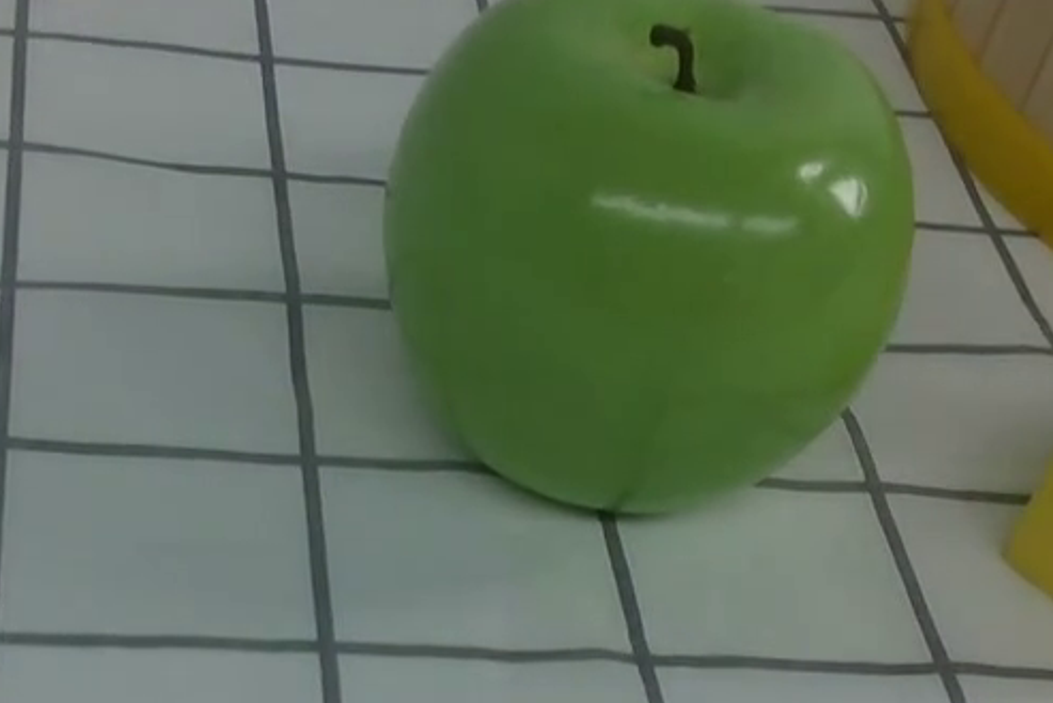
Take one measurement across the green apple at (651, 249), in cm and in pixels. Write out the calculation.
Physical span ≈ 7.6 cm
Edges: (392, 170), (892, 324)
Span in the image = √((892 - 392)² + (324 - 170)²) = 523 px
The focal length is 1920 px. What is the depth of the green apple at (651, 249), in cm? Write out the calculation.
Depth = focal length × physical span / span in the image = 1920 × 7.6 / 523 = 27.9 cm
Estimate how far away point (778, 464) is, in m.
0.30
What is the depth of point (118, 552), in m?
0.28
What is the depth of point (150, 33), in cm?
38.0
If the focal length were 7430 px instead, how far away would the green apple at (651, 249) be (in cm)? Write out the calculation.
Depth = focal length × physical span / span in the image = 7430 × 7.6 / 523 = 108.0 cm
